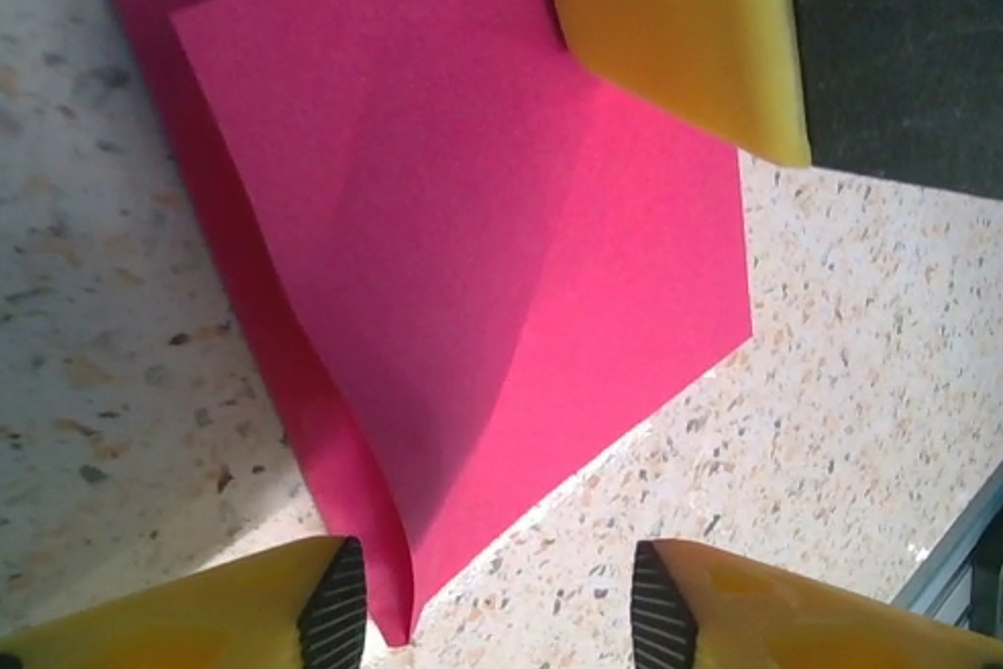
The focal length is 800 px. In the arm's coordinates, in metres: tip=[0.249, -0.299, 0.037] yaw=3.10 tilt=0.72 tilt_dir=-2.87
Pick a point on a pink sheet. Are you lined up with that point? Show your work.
Pink sheet: at (508, 245)
Going straight down, the gripper lands at: (386, 491)
Offset right in the image ≈ 0.022 m
Offset up in the image ≈ 0.032 m
Image right, in the arm's axes = (cos(yaw), sin(yaw)) = (cos(3.10), sin(3.10)) = (-0.999, 0.042)
Image up, in the arm's axes = (-sin(yaw), cos(yaw)) = (-0.042, -0.999)
Move = offset right × image right + offset up × image up = 0.022 × (-0.999, 0.042) + 0.032 × (-0.042, -0.999) = (-0.023, -0.031) m
Goal = tip + move = (0.249, -0.299) + (-0.023, -0.031) = (0.226, -0.330) m
Distance to move = √((-0.023)² + (-0.031)²) = 0.039 m
Lined up (within 0.02 m)? 0.039 ≥ 0.02, so no
